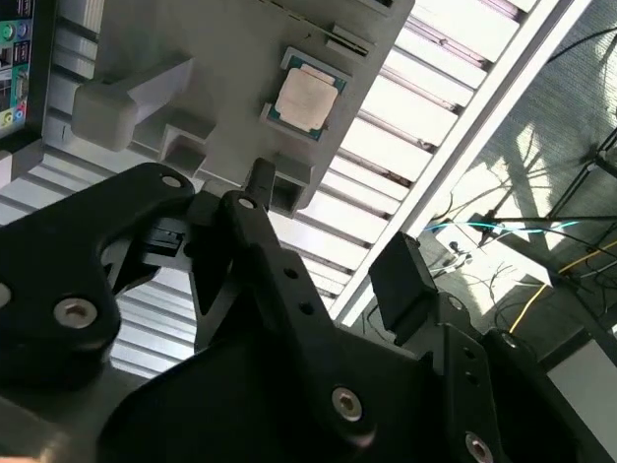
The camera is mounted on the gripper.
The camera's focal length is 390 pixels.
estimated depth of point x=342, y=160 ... 0.364 m
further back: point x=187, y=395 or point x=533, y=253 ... point x=533, y=253
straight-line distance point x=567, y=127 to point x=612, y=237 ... 0.456 m
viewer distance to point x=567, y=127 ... 1.149 m
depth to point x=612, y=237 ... 1.317 m
